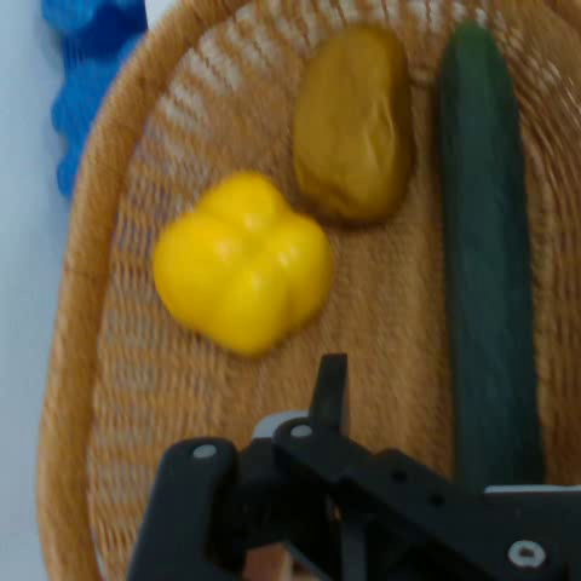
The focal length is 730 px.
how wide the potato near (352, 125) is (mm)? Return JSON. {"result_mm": 57}
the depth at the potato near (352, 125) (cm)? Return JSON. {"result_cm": 33.7}
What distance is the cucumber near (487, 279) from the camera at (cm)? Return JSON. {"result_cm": 30.4}
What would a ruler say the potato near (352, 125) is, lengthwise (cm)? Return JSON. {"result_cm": 9.6}
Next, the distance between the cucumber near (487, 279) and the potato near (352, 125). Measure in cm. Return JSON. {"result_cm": 9.7}
